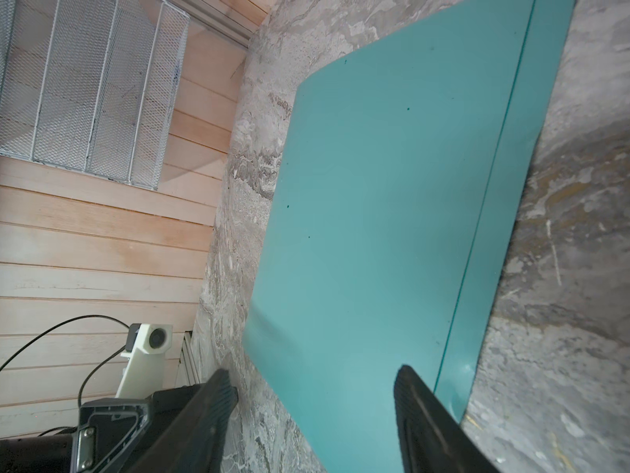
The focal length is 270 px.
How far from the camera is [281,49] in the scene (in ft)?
1.404

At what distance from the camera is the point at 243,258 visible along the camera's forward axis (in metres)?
0.427

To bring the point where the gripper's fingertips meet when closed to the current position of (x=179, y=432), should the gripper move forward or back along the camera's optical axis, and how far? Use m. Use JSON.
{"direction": "back", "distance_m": 0.029}

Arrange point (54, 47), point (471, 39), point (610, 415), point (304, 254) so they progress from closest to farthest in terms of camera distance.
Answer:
point (610, 415)
point (471, 39)
point (304, 254)
point (54, 47)

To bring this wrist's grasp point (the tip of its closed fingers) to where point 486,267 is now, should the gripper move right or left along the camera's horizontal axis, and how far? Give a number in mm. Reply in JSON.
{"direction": "right", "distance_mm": 89}

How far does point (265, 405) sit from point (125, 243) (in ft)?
1.715

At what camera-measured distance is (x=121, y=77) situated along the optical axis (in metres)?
0.459

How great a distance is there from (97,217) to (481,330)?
0.720 meters

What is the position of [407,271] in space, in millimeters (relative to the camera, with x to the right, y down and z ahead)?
(59, 21, 171)

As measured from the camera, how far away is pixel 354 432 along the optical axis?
188 millimetres

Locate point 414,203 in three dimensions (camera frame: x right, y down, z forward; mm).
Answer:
(65, -20, 174)

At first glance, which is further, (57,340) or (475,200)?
(57,340)

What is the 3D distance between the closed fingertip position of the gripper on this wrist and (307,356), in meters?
0.158

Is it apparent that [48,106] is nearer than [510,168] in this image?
No

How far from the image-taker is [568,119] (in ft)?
0.386

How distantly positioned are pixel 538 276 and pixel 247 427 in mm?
343

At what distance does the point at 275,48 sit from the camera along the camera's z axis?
45.2 cm

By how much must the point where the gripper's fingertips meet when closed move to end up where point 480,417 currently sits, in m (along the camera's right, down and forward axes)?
(0.082, 0.031, 0.034)

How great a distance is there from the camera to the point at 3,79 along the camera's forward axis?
17.38 inches

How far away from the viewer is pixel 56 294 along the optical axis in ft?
1.821

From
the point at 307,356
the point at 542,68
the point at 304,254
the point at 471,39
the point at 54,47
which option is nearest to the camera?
the point at 542,68

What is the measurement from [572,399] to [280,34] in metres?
0.528

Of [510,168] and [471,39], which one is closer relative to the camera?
[510,168]

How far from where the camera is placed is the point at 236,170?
21.26 inches

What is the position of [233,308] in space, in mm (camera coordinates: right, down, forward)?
(-133, 109, 427)

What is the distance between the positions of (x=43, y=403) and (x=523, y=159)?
0.916 m

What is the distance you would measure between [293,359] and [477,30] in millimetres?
275
